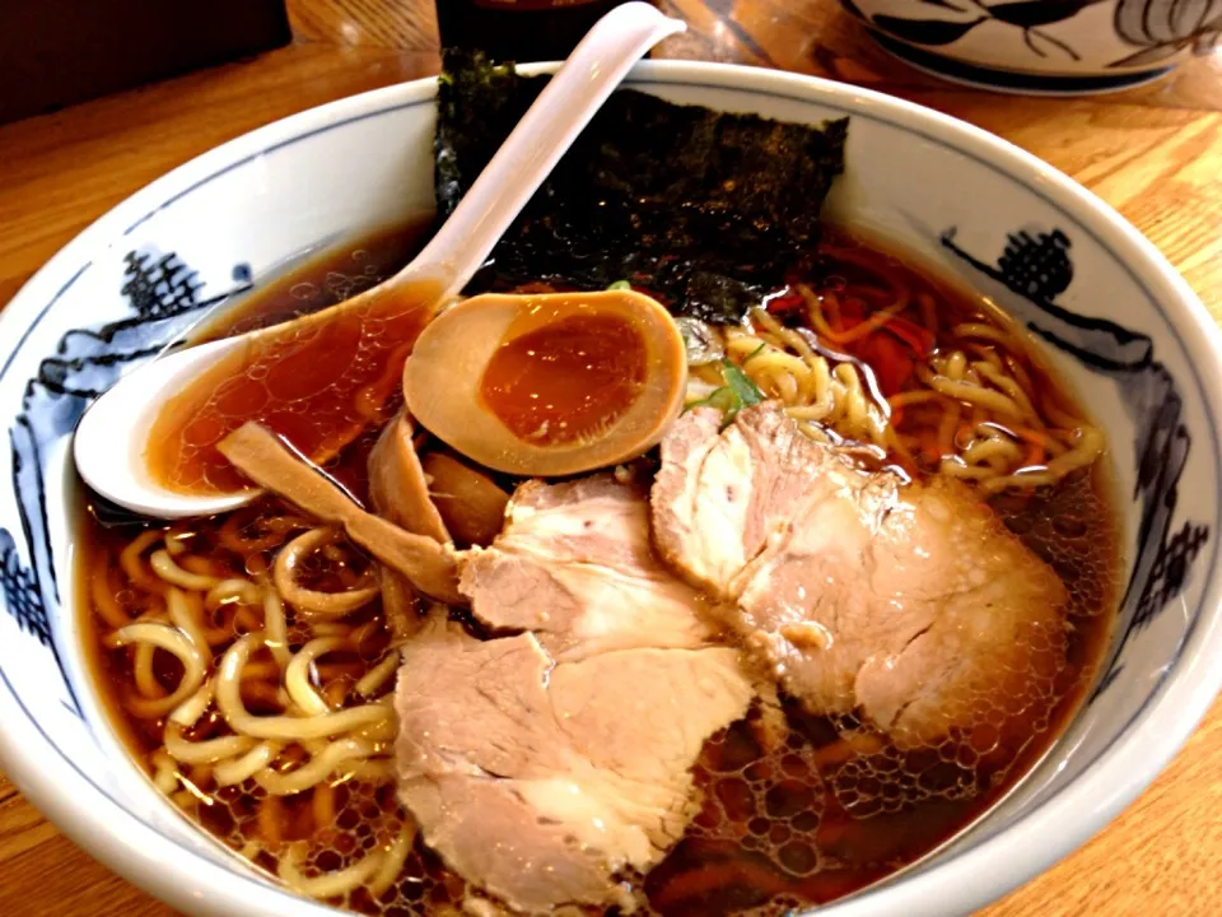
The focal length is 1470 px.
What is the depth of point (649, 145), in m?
0.322
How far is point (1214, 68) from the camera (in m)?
0.376
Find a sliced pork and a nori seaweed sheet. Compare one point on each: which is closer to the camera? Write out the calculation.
Sliced pork: pixel (858, 580), depth ~ 25.8 cm
Nori seaweed sheet: pixel (644, 195), depth ~ 32.9 cm
Compare the depths: 25.8 < 32.9
Closer: sliced pork
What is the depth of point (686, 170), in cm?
32.3
